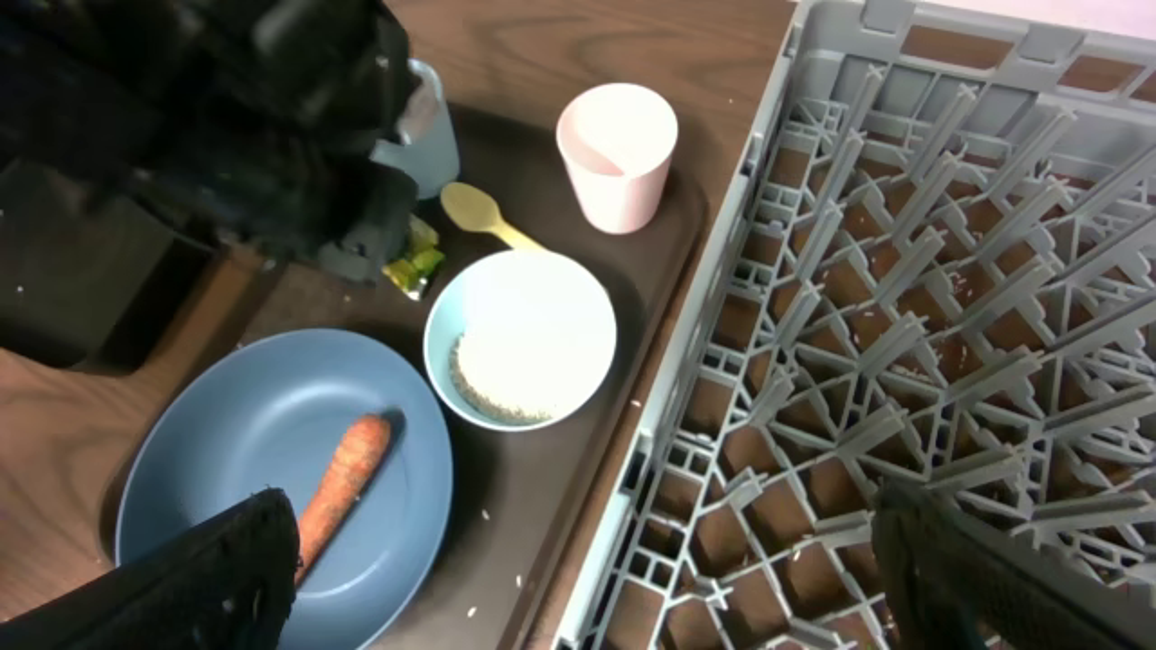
the bowl at pixel 528,300_width = 12.0 centimeters
Euclidean the carrot at pixel 358,454–the bowl at pixel 528,300 = 14.7 centimeters
the bowl at pixel 528,300 depth value = 40.3 centimeters
